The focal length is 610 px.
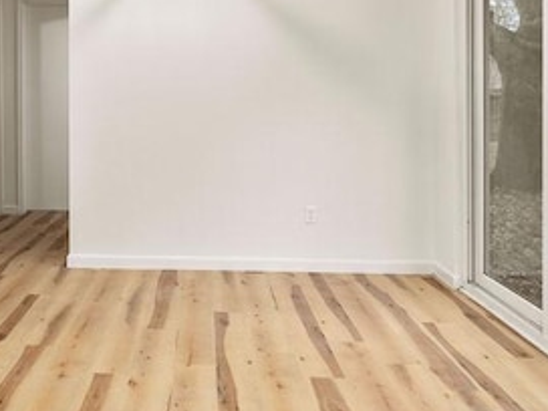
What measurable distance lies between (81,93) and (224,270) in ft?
5.33

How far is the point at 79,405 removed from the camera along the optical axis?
237cm

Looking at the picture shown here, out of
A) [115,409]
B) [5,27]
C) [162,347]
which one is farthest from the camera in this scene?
[5,27]

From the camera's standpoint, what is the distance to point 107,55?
411cm

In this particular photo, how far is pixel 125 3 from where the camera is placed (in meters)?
4.07

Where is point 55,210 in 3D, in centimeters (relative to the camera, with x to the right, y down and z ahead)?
(-239, 5, 637)

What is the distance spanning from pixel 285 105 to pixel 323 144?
1.25ft

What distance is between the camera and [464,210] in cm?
415

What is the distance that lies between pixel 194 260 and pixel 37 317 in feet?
4.36

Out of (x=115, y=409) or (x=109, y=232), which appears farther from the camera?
(x=109, y=232)

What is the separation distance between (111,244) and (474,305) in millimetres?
2381

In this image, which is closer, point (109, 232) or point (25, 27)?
point (109, 232)

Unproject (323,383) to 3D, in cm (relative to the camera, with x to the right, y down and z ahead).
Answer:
(19, 74, 273)

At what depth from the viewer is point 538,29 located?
328cm

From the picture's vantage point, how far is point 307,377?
2776 millimetres

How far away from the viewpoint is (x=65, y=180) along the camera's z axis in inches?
251

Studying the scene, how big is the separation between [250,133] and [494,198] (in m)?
1.59

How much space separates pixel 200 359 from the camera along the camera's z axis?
2.89 m

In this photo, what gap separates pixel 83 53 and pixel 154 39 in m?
0.51

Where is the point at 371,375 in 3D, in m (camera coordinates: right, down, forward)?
(0.40, 0.73, 2.85)

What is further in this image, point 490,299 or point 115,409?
point 490,299

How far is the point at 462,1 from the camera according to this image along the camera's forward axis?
3975 millimetres

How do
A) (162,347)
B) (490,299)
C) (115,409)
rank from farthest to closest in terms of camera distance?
(490,299)
(162,347)
(115,409)
